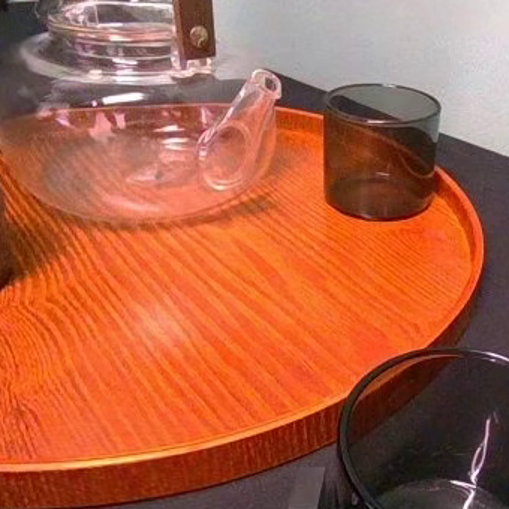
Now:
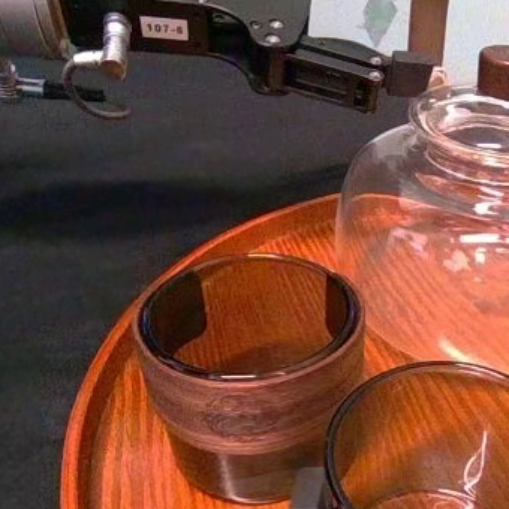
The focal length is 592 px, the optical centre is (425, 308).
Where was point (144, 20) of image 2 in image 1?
out of view
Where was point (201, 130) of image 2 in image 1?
out of view
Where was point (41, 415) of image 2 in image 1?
out of view
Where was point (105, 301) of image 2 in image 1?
out of view
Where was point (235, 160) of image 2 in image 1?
out of view
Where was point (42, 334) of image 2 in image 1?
out of view
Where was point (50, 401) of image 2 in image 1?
out of view
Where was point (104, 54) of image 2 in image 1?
out of view
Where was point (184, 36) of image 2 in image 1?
out of view
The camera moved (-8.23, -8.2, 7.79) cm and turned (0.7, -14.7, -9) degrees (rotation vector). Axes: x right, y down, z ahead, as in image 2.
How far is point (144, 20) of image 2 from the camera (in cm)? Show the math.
Match in image 1: out of view, so can't triangulate
Depth ≈ 23.8 cm
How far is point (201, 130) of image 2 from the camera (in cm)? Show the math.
Match in image 1: out of view, so can't triangulate
Depth ≈ 47.3 cm
